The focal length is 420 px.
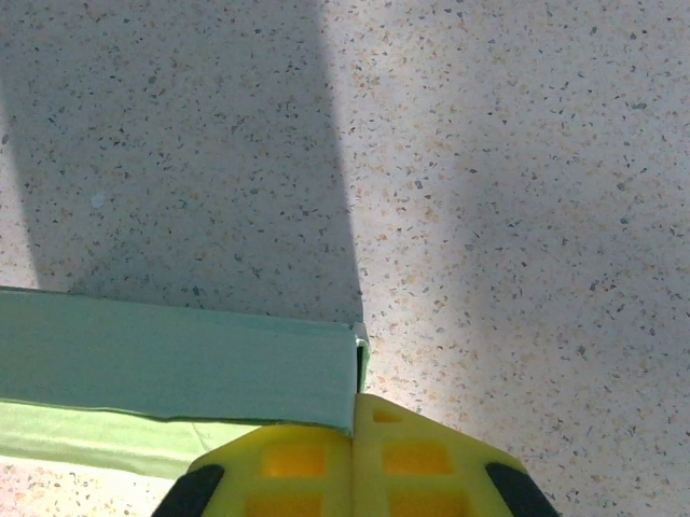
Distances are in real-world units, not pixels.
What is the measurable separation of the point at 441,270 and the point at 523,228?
0.151ft

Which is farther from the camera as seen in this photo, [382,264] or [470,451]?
[382,264]

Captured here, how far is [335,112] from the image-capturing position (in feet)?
0.722

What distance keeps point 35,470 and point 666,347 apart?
0.310m

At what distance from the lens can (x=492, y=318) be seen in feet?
0.668

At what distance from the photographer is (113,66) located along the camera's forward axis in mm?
229

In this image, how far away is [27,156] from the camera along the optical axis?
8.82 inches

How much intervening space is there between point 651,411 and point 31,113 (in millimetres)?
350

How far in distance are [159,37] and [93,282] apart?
0.452 feet

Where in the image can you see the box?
(173, 366)

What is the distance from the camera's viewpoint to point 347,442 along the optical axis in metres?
0.070

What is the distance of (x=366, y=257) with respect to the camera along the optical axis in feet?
0.688

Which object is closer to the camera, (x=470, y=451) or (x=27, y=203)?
(x=470, y=451)

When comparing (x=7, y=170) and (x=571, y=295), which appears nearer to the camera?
(x=571, y=295)

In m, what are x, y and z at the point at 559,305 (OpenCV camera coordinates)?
(0.103, 0.021, 0.203)

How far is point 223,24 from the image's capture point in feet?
0.751

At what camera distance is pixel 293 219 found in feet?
0.701

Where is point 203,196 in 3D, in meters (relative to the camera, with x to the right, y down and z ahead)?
(-0.074, -0.034, 0.217)
